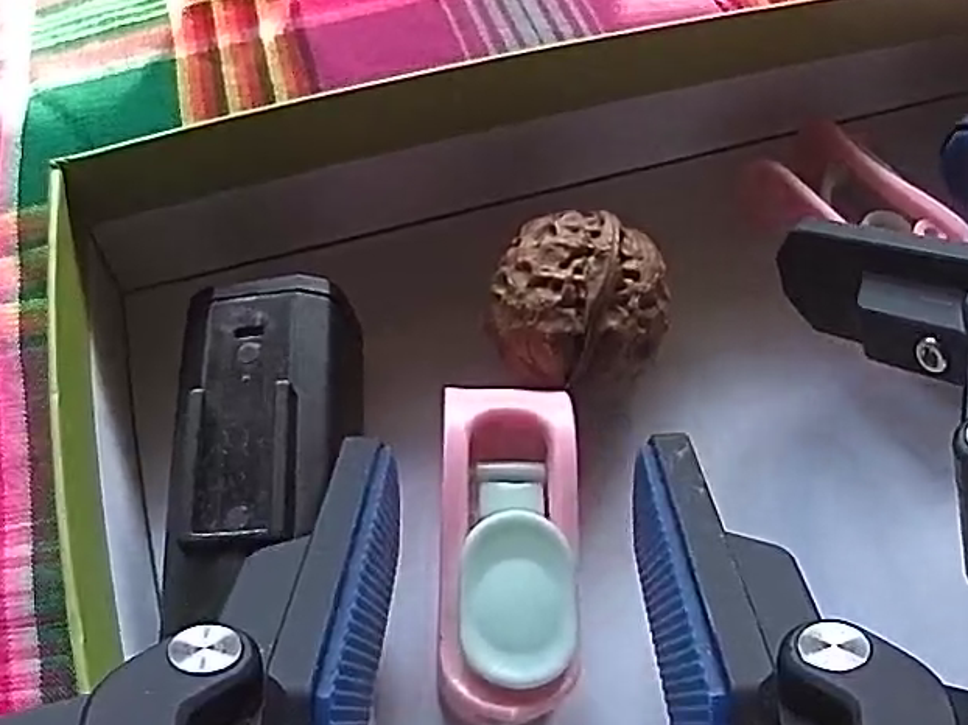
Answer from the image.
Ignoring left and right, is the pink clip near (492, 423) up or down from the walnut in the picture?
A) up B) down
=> B) down
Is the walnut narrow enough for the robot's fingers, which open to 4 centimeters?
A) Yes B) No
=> A) Yes
